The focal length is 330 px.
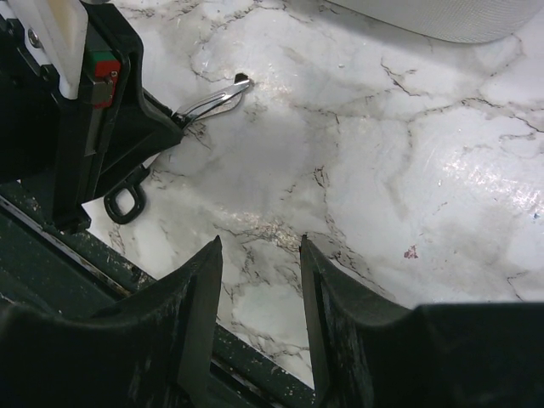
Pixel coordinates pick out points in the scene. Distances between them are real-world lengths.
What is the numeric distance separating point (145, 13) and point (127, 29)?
0.15m

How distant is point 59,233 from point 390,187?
26.3cm

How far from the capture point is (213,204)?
0.23 meters

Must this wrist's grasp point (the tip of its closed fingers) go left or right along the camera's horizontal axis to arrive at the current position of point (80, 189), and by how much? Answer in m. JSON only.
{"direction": "left", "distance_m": 0.082}

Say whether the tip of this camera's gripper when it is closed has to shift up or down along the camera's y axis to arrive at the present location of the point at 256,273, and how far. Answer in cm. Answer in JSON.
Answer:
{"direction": "down", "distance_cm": 2.5}

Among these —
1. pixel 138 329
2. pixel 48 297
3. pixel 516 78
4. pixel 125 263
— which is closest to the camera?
pixel 138 329

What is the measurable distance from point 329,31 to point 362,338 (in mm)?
197

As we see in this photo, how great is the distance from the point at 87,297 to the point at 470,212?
283mm

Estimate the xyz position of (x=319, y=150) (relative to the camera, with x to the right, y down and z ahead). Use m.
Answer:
(0.027, -0.034, 0.205)

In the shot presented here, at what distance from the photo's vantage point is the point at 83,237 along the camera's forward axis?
0.27 meters

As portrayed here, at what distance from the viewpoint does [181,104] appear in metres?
0.23

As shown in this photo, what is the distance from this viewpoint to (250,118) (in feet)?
0.71

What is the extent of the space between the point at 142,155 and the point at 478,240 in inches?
7.83

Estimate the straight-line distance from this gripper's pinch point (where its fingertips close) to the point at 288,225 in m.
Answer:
0.07

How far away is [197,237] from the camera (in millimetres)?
234

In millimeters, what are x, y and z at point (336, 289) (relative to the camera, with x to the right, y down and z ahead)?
(17, 23, 90)

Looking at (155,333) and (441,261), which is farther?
(441,261)

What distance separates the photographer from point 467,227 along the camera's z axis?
0.18 metres

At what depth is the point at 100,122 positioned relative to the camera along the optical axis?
0.12 metres

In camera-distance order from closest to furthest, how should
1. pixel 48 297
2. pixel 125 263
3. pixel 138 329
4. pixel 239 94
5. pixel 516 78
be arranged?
pixel 138 329, pixel 516 78, pixel 239 94, pixel 125 263, pixel 48 297

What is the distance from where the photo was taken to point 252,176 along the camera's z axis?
21.9 centimetres

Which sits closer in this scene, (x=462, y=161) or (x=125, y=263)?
(x=462, y=161)

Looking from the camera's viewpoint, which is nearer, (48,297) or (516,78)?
(516,78)

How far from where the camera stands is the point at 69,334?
0.04m

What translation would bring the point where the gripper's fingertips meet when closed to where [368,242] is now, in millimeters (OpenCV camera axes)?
(62, 2, 49)

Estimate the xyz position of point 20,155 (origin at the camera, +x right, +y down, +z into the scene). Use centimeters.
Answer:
(-9.2, -1.8, 12.0)

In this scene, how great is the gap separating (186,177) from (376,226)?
13.2cm
